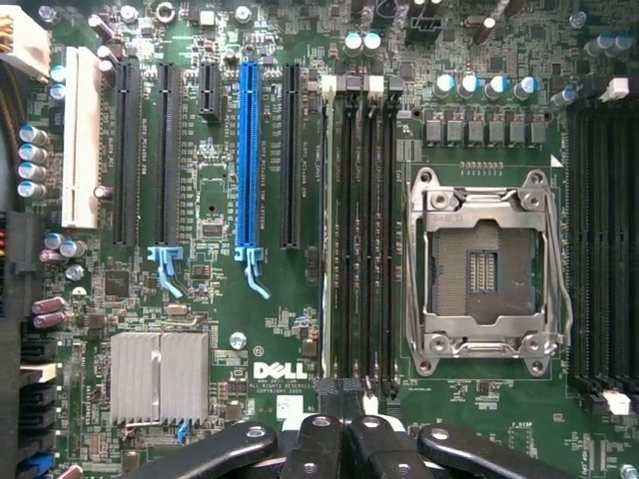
[request] What's the range from the camera to the point at (x=590, y=178) in cm? Just the number.
[reply] 20
[request] What's the range from the camera to the point at (x=319, y=218) in cm? Just the number.
[reply] 20
[request] What's the range from the camera to the point at (x=351, y=197) in cm? Just the number.
[reply] 20
[request] What's the range from the camera to the point at (x=244, y=286) in cm? Just the number.
[reply] 20
[request] What's the range from the camera to the point at (x=492, y=389) in cm? Just the number.
[reply] 20
[request] What's the range from the camera to the point at (x=614, y=145) in cm? Just the number.
[reply] 20
